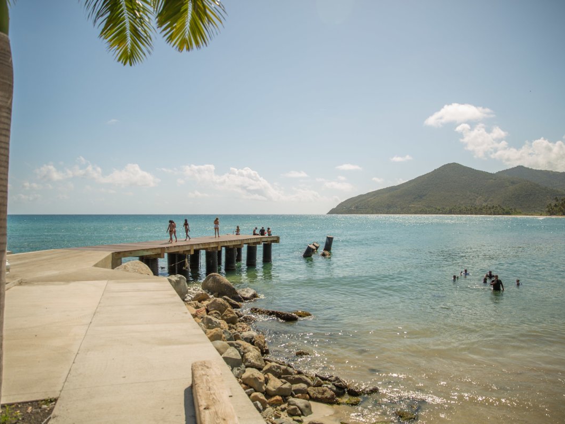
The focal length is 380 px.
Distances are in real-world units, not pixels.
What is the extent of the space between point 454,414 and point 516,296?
523 inches

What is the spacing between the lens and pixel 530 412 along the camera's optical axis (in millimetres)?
7113

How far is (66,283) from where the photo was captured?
31.6 feet

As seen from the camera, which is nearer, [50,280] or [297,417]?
[297,417]

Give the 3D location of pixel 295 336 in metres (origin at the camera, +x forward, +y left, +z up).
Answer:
(11.60, -0.39, -3.79)

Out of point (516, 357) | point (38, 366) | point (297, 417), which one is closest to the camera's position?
point (38, 366)

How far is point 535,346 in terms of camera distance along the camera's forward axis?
10.8m

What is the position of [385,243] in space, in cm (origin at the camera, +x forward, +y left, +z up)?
(5068, -1378, -418)

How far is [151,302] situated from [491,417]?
22.5 ft

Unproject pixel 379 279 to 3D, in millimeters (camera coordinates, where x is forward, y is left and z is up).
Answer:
(22512, -5803, -4027)

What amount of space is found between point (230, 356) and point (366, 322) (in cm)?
730

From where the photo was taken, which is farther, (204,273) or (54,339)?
(204,273)

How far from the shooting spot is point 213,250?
24730 mm

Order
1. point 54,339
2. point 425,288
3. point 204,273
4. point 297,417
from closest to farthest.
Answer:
point 54,339 < point 297,417 < point 425,288 < point 204,273

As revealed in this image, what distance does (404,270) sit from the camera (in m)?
26.2

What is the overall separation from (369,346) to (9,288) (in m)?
9.01

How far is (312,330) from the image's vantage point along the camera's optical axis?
1217 cm

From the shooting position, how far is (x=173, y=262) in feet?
75.8

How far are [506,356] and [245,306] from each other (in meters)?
9.39

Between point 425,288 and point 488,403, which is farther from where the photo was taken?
point 425,288

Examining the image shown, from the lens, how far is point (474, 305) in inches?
629

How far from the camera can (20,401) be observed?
371cm

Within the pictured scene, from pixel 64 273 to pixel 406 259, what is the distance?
89.2 feet
